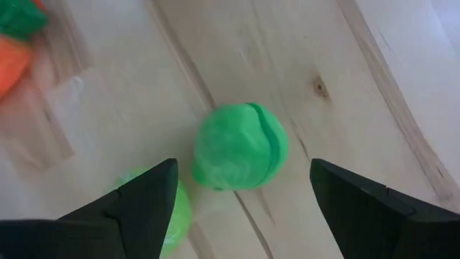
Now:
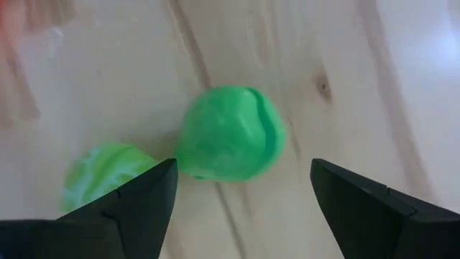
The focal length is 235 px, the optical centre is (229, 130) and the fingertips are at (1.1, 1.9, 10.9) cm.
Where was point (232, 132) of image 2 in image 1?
[238, 145]
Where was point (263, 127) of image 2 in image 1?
[266, 137]
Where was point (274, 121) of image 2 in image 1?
[276, 130]
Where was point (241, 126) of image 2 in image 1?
[246, 138]
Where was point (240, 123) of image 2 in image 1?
[244, 136]
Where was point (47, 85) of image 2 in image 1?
[77, 126]
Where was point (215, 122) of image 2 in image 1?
[222, 140]
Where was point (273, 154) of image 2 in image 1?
[279, 159]
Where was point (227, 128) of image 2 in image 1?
[233, 143]
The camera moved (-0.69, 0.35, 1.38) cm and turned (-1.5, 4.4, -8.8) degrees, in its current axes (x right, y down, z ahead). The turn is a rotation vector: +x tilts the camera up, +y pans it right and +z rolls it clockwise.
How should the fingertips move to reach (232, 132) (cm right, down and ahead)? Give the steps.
Same point in image 1: (238, 145)
Lens distortion: small
Without the rotation = (238, 145) rotated by (1.5, -4.4, 8.8) degrees = (218, 139)
Parallax in x = 218 − 232 = -14 px
Pixels from centre = 218 − 229 = -11 px
Depth = (focal length × move right − pixels from centre × move ahead) ÷ parallax = (235 × (-0.69) − (-11) × 1.38) ÷ (-14) = (-162.15 − (-15.18)) ÷ (-14) = -146.97 ÷ (-14) = 10.5 cm
Right of the camera = (x − centre x) × depth ÷ focal length = (232 − 229) × 10.5 ÷ 235 = 0.1 cm
Down from the camera = (y − centre y) × depth ÷ focal length = (132 − 130) × 10.5 ÷ 235 = 0.1 cm
Offset = (right, down, depth) − fingertips = (0.1, 0.1, 10.5) − (1.1, 1.9, 10.9) = (-1.0, -1.8, -0.4) cm
Between the fingers? maybe
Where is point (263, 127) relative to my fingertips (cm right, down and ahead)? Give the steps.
Same point in image 1: (266, 137)
Lens distortion: small
Without the rotation = (266, 137) rotated by (1.5, -4.4, 8.8) degrees = (247, 135)
Parallax in x = 247 − 263 = -16 px
Pixels from centre = 247 − 229 = 18 px
Depth = (focal length × move right − pixels from centre × move ahead) ÷ parallax = (235 × (-0.69) − 18 × 1.38) ÷ (-16) = (-162.15 − 24.84) ÷ (-16) = -186.99 ÷ (-16) = 11.7 cm
Right of the camera = (x − centre x) × depth ÷ focal length = (263 − 229) × 11.7 ÷ 235 = 1.7 cm
Down from the camera = (y − centre y) × depth ÷ focal length = (127 − 130) × 11.7 ÷ 235 = -0.1 cm
Offset = (right, down, depth) − fingertips = (1.7, -0.1, 11.7) − (1.1, 1.9, 10.9) = (0.6, -2.0, 0.8) cm
Between the fingers? maybe
